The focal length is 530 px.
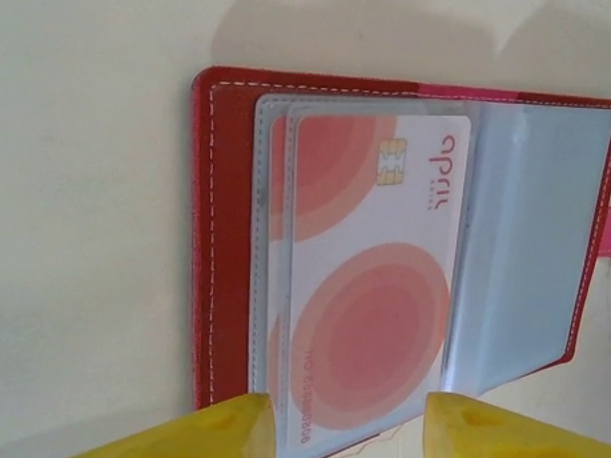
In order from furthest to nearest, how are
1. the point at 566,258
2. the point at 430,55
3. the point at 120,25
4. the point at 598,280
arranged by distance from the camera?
the point at 598,280, the point at 566,258, the point at 430,55, the point at 120,25

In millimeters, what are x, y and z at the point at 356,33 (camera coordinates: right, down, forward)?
(12, -45, 121)

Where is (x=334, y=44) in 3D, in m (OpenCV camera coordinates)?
(0.007, -0.042, 0.119)

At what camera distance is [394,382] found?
0.487 ft

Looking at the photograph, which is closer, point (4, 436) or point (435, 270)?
point (4, 436)

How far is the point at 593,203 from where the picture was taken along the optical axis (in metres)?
0.18

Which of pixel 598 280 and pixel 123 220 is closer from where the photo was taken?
pixel 123 220

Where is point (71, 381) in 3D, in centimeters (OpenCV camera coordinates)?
(-4.7, 3.1, 10.9)

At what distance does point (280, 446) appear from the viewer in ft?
0.43

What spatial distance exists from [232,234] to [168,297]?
0.066 feet

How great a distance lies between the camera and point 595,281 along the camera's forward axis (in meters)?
0.21

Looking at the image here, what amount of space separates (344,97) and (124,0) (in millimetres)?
49

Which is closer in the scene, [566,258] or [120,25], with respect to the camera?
[120,25]

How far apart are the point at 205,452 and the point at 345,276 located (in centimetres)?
6.4

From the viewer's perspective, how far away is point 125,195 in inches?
4.10

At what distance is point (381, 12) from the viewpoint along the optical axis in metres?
0.12

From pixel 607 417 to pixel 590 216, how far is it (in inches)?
5.49

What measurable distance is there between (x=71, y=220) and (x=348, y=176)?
0.190ft

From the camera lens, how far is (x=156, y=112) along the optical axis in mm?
103

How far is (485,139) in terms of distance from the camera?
0.14 metres

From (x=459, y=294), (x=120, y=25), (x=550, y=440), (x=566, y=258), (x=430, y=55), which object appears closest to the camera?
(x=550, y=440)

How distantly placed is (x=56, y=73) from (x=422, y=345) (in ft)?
0.37

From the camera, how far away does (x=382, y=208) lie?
0.13 metres
